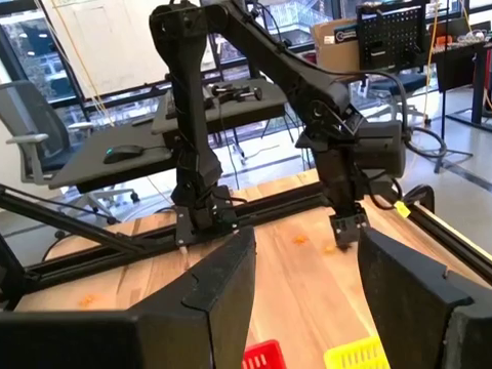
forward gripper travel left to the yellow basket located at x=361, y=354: 16.6 cm
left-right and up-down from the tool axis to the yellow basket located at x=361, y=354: 7.4 cm to the right, 23.3 cm down
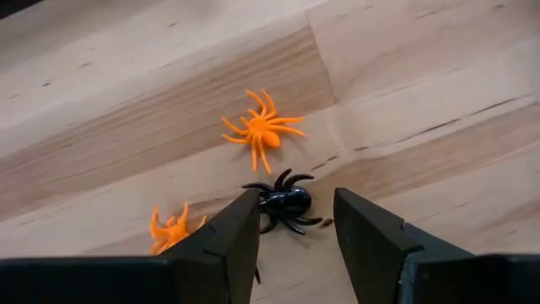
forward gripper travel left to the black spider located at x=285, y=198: 0.6 cm
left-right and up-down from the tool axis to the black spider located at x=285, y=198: 0.6 cm to the left, 0.4 cm down
